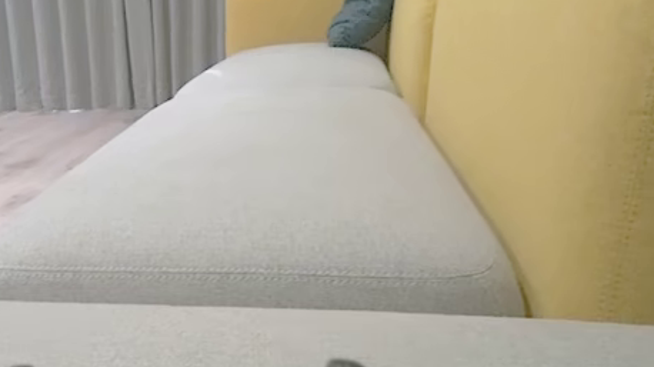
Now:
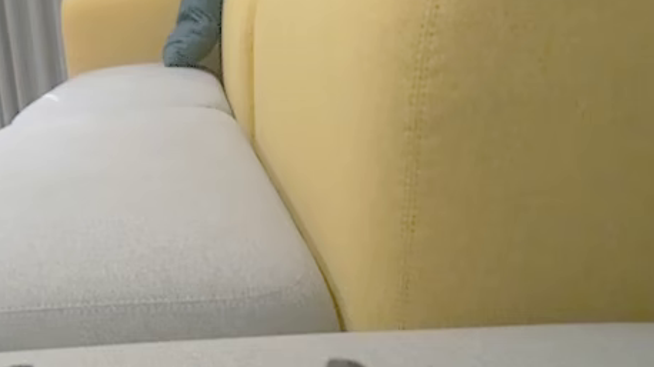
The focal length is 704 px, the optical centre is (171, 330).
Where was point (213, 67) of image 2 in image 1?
[379, 49]
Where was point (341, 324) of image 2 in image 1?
[528, 312]
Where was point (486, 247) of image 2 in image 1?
out of view
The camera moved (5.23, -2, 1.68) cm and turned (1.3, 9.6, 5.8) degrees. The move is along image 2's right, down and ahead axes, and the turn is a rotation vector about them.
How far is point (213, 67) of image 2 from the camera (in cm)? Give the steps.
Same point in image 1: (379, 49)
Lens distortion: small
With the camera's turn undone = (379, 49) rotated by (-1.3, -9.6, -5.8) degrees = (228, 63)
Disparity in x = 228 - 213 = 15 px
Pixels from centre = 228 - 171 = 57 px
Depth = (focal length · move right - pixels from centre · move ahead) / disparity = (704 · 5.23 - 57 · 1.68) / 15 = (3681.92 - 95.76) / 15 = 3586.16 / 15 = 239.1 cm
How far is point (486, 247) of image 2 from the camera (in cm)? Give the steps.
Same point in image 1: out of view, so can't triangulate
Depth by eye ≈ 54.2 cm
